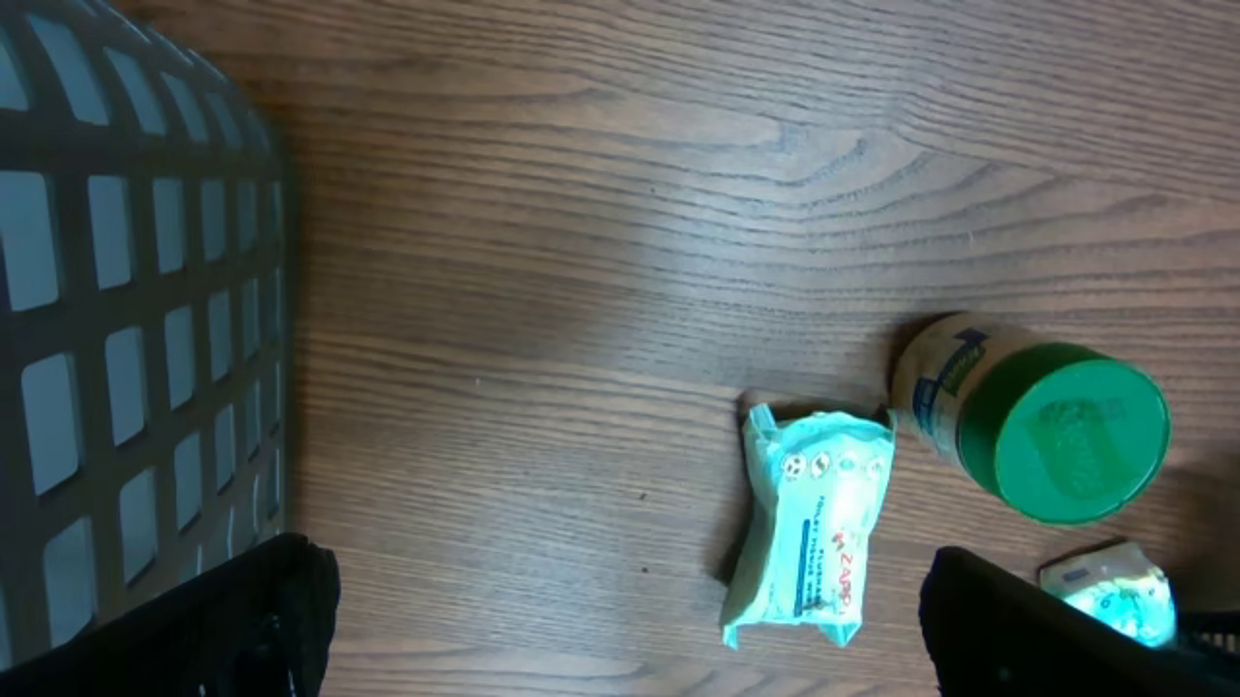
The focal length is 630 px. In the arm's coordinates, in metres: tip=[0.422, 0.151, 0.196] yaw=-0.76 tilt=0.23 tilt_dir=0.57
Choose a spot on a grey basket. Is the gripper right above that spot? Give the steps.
Grey basket: pixel (119, 291)
Where the gripper would land: (596, 321)
Error right in the picture ≈ -0.106 m
Error up in the picture ≈ 0.035 m
Picture right, in the arm's axes = (cos(yaw), sin(yaw)) = (cos(-0.76), sin(-0.76)) = (0.725, -0.689)
Picture up, in the arm's axes = (-sin(yaw), cos(yaw)) = (0.689, 0.725)
Move = error right × picture right + error up × picture up = -0.106 × (0.725, -0.689) + 0.035 × (0.689, 0.725) = (-0.053, 0.098) m
Target = tip + move = (0.422, 0.151) + (-0.053, 0.098) = (0.369, 0.249) m
Distance to move = √((-0.053)² + 0.098²) = 0.111 m
Lined up (within 0.02 m)? 0.111 ≥ 0.02, so no
